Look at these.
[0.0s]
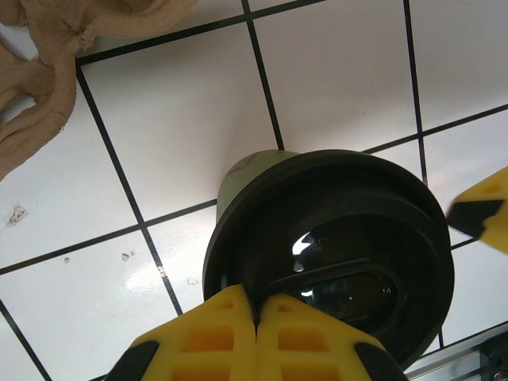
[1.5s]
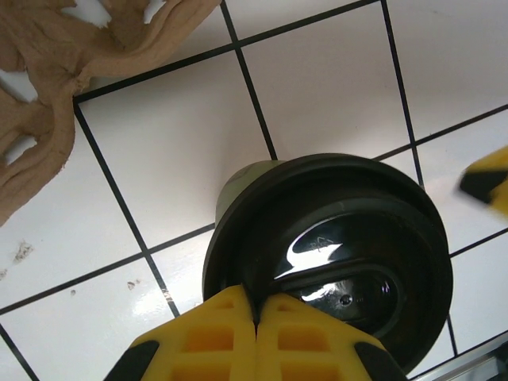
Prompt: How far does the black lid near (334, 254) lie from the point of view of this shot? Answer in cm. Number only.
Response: 9.3

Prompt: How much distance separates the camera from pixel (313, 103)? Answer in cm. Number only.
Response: 20.3

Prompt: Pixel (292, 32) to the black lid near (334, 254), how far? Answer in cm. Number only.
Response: 15.2

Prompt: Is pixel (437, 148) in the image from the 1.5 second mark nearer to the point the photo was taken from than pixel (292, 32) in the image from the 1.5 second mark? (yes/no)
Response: no

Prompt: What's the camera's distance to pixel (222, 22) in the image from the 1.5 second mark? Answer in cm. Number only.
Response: 18.2

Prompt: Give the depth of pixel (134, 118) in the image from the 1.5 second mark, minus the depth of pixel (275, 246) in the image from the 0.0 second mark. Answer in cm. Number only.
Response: 10.0

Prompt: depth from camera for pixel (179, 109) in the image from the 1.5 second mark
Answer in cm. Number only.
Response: 18.8

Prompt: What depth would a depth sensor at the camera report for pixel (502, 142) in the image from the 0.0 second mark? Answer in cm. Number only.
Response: 23.5

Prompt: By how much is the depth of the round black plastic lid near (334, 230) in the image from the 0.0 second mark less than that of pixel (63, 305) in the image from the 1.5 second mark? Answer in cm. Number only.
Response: 10.7

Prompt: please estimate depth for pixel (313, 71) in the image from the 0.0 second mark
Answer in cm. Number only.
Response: 19.4

